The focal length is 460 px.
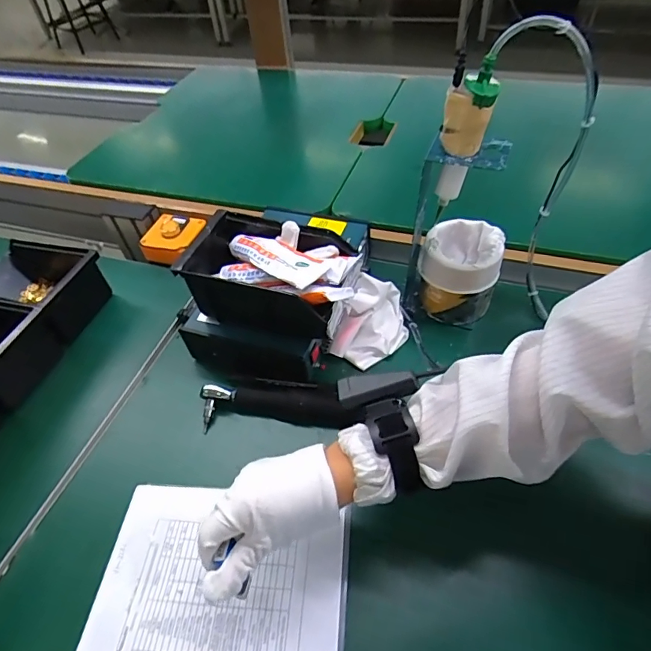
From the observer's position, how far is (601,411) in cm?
30.7

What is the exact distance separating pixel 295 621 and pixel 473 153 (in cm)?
43.1

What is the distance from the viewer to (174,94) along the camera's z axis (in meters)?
1.106

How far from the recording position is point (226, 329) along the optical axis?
1.680ft

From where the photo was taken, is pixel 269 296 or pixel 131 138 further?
pixel 131 138

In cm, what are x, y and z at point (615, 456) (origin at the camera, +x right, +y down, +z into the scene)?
(27.4, 12.4, 43.5)

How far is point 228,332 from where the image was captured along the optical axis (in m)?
0.510

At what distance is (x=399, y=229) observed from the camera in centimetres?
62.5

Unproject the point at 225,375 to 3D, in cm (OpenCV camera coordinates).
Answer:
(-11.7, 5.9, 53.7)

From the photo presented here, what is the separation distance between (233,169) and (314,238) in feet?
2.942

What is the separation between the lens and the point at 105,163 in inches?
50.92

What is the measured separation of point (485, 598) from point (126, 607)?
302mm

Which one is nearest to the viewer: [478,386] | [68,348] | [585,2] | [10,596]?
[478,386]

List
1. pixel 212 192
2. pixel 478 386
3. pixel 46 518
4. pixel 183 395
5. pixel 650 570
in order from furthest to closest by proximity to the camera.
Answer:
1. pixel 212 192
2. pixel 183 395
3. pixel 46 518
4. pixel 650 570
5. pixel 478 386

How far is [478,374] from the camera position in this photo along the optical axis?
1.123 ft

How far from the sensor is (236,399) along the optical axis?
0.504 meters

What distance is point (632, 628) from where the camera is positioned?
13.93 inches

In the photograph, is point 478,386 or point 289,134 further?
point 289,134

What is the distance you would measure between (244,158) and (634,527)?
46.09 inches

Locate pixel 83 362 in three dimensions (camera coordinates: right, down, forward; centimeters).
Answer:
(-31.0, 4.7, 59.1)

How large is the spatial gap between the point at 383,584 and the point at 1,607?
33.2 centimetres
